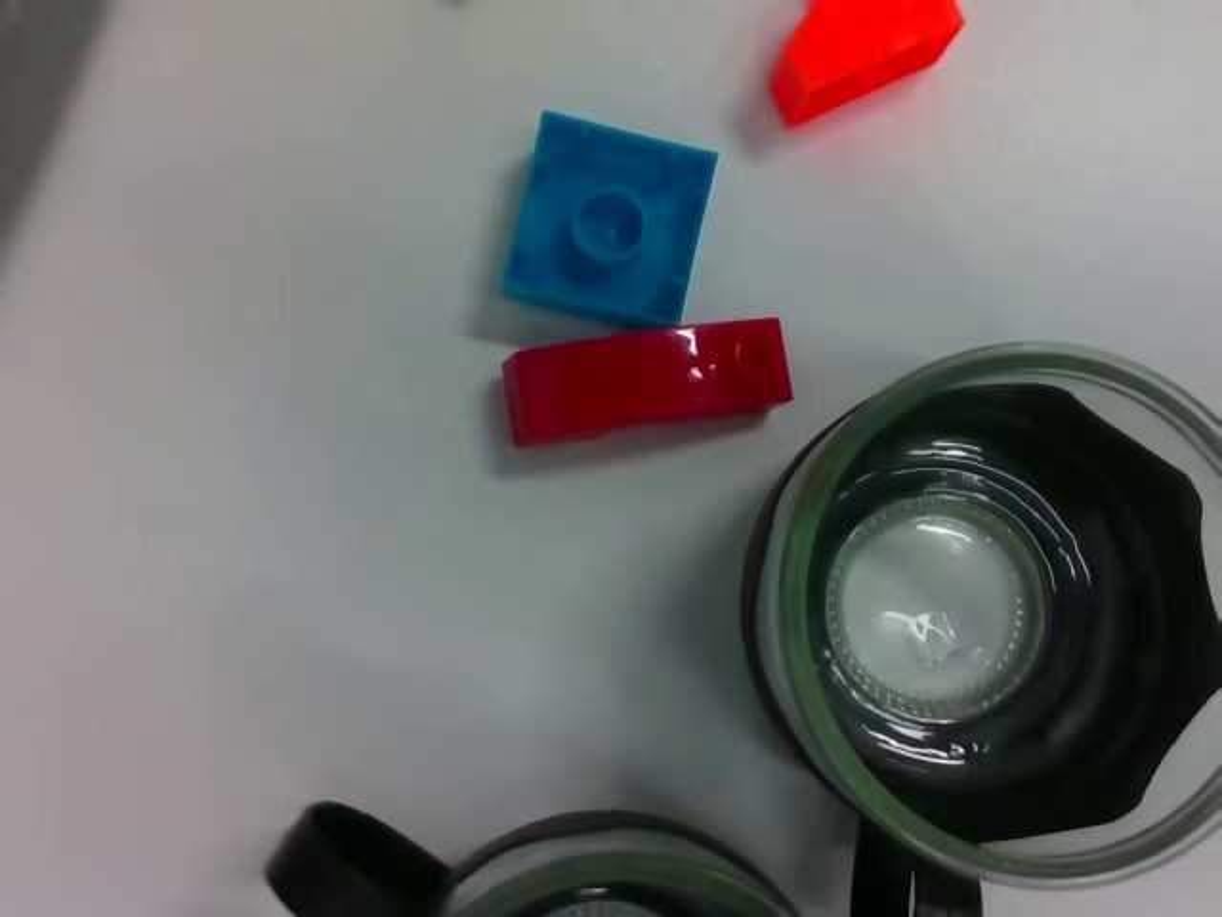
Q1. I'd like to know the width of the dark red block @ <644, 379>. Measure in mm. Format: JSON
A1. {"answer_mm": 17}

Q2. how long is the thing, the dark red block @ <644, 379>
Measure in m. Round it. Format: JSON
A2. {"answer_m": 0.05}

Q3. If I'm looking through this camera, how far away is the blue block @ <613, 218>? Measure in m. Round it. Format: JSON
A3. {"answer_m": 0.21}

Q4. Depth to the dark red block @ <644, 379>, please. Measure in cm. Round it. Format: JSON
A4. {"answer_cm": 20}

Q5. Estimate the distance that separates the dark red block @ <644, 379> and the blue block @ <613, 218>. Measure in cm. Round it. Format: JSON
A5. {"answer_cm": 3}

